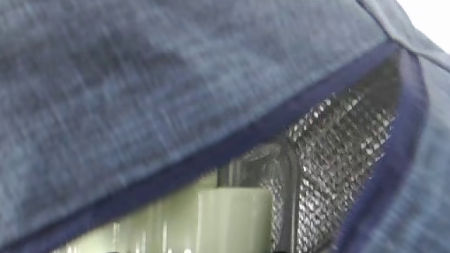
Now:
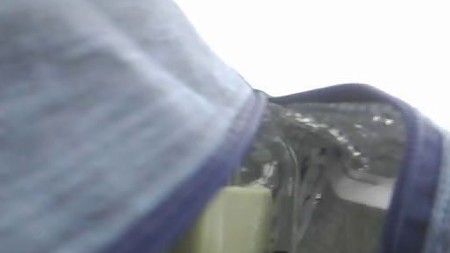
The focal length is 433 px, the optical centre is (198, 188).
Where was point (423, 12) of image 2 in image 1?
out of view
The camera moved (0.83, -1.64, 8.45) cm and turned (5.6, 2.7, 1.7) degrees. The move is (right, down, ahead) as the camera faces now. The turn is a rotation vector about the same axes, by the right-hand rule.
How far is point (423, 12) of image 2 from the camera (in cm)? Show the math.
Match in image 1: out of view, so can't triangulate
Depth ≈ 22.0 cm
